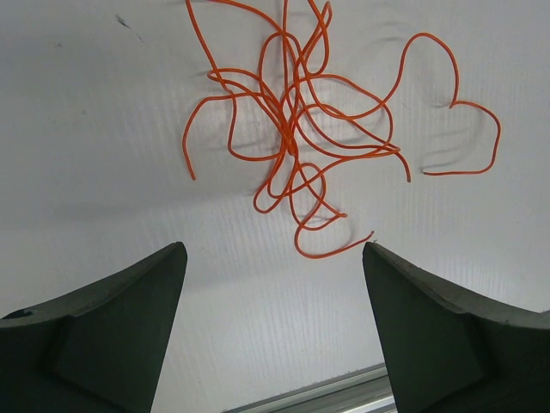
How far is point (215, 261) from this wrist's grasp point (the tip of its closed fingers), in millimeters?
84

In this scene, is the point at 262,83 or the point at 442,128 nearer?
the point at 262,83

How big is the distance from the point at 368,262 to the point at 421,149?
132 mm

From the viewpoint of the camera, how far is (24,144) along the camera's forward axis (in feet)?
0.578

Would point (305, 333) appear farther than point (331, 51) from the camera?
Yes

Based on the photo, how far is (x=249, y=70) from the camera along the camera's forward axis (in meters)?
0.194

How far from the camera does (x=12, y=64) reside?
16.5 cm

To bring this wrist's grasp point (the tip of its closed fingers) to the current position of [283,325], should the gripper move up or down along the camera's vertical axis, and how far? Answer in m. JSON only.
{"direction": "down", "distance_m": 0.068}

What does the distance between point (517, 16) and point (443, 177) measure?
11.6 cm

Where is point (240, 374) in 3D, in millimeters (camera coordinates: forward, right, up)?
(255, -28, -123)

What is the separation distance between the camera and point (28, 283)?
7.75 inches

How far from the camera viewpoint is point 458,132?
242 mm

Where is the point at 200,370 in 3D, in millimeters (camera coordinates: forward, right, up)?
(245, -56, -115)

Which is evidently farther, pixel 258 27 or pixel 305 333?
pixel 305 333

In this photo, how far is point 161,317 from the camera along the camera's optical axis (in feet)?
0.388

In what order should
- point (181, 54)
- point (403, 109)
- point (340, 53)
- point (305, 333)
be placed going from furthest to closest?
point (305, 333)
point (403, 109)
point (340, 53)
point (181, 54)

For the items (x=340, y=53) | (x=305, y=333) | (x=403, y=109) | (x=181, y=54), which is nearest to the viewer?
(x=181, y=54)

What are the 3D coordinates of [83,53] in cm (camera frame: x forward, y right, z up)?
(17.1, -9.9, 8.1)

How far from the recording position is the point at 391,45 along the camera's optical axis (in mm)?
211

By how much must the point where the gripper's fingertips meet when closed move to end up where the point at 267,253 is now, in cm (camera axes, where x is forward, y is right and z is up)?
(8.1, -0.5, -1.1)

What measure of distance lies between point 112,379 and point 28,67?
0.537 feet

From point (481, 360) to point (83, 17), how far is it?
0.212 metres

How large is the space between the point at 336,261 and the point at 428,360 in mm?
160

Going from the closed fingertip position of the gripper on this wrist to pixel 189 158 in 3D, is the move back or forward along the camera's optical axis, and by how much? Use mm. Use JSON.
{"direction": "forward", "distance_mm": 50}

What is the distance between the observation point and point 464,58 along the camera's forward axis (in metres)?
0.226

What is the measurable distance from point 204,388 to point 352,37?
0.859 feet

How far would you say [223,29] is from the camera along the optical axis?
0.184m
